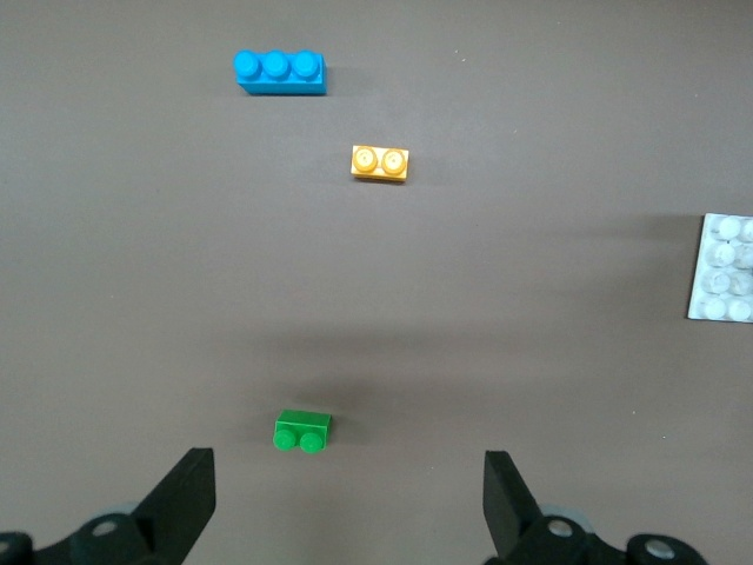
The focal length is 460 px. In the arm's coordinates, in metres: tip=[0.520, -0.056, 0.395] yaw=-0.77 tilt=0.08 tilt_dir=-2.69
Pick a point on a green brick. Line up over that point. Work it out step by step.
Green brick: pixel (299, 429)
Spot straight below the gripper: (380, 286)
Error right in the image ≈ -0.099 m
Error up in the image ≈ -0.165 m
Image right, in the arm's axes = (cos(yaw), sin(yaw)) = (cos(-0.77), sin(-0.77)) = (0.718, -0.696)
Image up, in the arm's axes = (-sin(yaw), cos(yaw)) = (0.696, 0.718)
Move = error right × image right + error up × image up = -0.099 × (0.718, -0.696) + (-0.165) × (0.696, 0.718) = (-0.186, -0.050) m
Goal = tip + move = (0.520, -0.056) + (-0.186, -0.050) = (0.334, -0.106) m
Distance to move = √((-0.186)² + (-0.050)²) = 0.193 m
Lined up before moving (within 0.02 m)? 0.193 ≥ 0.02, so no
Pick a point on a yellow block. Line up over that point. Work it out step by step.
Yellow block: pixel (380, 164)
Spot straight below the gripper: (380, 286)
Error right in the image ≈ 0.005 m
Error up in the image ≈ 0.141 m
Image right, in the arm's axes = (cos(yaw), sin(yaw)) = (cos(-0.77), sin(-0.77)) = (0.718, -0.696)
Image up, in the arm's axes = (-sin(yaw), cos(yaw)) = (0.696, 0.718)
Move = error right × image right + error up × image up = 0.005 × (0.718, -0.696) + 0.141 × (0.696, 0.718) = (0.102, 0.098) m
Goal = tip + move = (0.520, -0.056) + (0.102, 0.098) = (0.622, 0.042) m
Distance to move = √(0.102² + 0.098²) = 0.141 m
Lined up before moving (within 0.02 m)? 0.141 ≥ 0.02, so no
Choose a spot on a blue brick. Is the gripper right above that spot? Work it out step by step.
Blue brick: pixel (275, 71)
Spot straight below the gripper: (380, 286)
Error right in the image ≈ -0.103 m
Error up in the image ≈ 0.238 m
Image right, in the arm's axes = (cos(yaw), sin(yaw)) = (cos(-0.77), sin(-0.77)) = (0.718, -0.696)
Image up, in the arm's axes = (-sin(yaw), cos(yaw)) = (0.696, 0.718)
Move = error right × image right + error up × image up = -0.103 × (0.718, -0.696) + 0.238 × (0.696, 0.718) = (0.092, 0.243) m
Goal = tip + move = (0.520, -0.056) + (0.092, 0.243) = (0.612, 0.187) m
Distance to move = √(0.092² + 0.243²) = 0.260 m
Lined up (within 0.02 m)? 0.260 ≥ 0.02, so no
